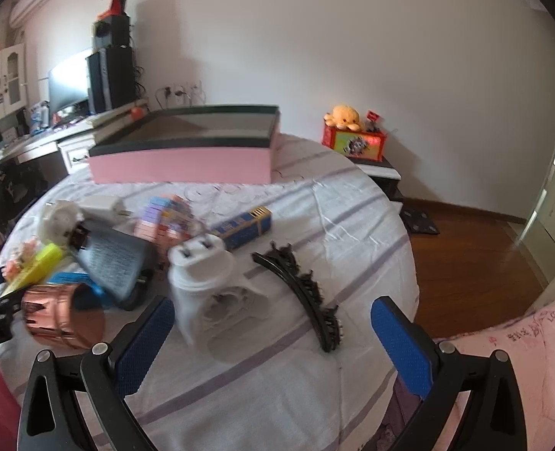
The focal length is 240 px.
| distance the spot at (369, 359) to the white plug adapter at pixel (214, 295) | 9.8 cm. |
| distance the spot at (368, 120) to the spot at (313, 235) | 131.2 cm. |
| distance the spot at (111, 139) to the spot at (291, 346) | 40.5 cm. |
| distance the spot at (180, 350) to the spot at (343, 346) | 9.7 cm. |
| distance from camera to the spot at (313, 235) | 20.7 cm. |
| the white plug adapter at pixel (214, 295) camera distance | 11.8 cm. |
